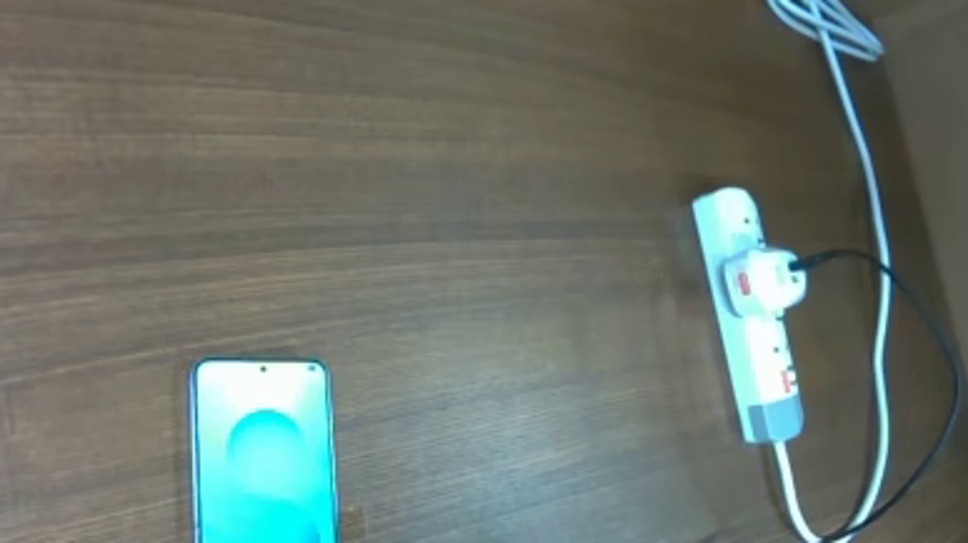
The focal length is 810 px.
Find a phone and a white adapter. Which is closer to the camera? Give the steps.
Phone: pixel (261, 396), depth: about 40.2 cm
White adapter: pixel (756, 289), depth: about 60.5 cm
Compare the depths: 40.2 < 60.5
Closer: phone
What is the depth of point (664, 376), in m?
0.59
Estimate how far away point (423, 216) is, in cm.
49.1
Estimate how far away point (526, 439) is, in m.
0.51
